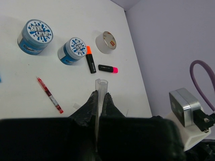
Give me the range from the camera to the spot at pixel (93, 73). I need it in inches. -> 19.8 in
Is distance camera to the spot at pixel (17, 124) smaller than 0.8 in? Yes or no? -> No
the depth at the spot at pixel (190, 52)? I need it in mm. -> 649 mm
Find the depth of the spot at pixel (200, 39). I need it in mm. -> 619 mm
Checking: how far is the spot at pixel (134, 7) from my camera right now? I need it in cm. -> 83.7 cm
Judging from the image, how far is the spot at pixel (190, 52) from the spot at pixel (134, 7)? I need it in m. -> 0.448 m
